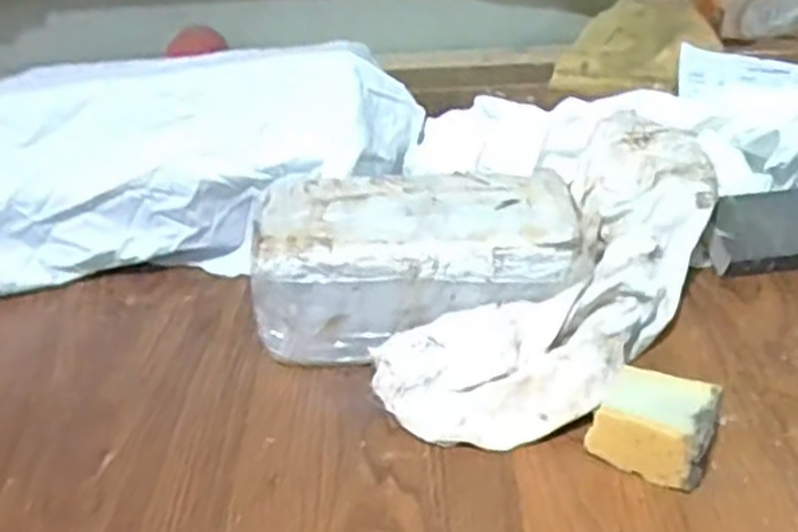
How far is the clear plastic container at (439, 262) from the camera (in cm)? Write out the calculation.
Edge pixels: (249, 272), (591, 266)
True size ≈ 25.8 cm
Size in pixels = √((591 − 249)² + (272 − 266)²) = 342 px
Focal length ≈ 810 px
Depth = focal length × true size / size in pixels = 810 × 25.8 / 342 = 61.1 cm
